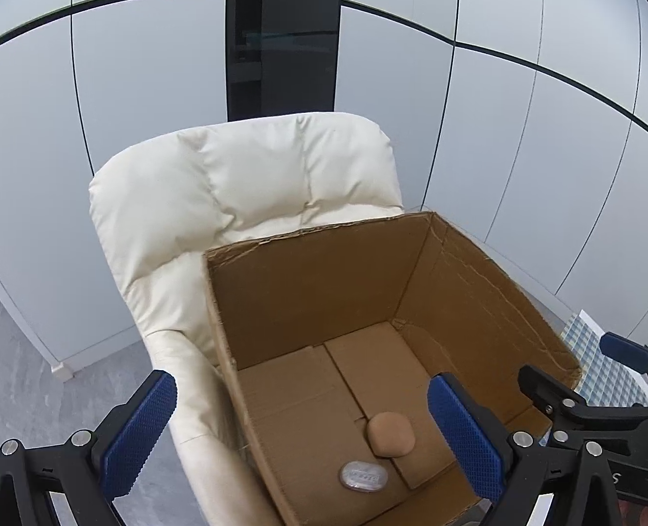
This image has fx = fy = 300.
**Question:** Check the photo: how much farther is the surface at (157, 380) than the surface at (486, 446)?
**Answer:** 0.024 m

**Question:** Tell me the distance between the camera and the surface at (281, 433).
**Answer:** 0.331 m

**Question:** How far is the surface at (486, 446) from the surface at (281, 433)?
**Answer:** 0.331 m

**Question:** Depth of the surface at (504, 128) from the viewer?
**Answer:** 1.101 m

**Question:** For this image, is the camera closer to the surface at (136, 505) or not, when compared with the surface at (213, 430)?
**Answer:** No

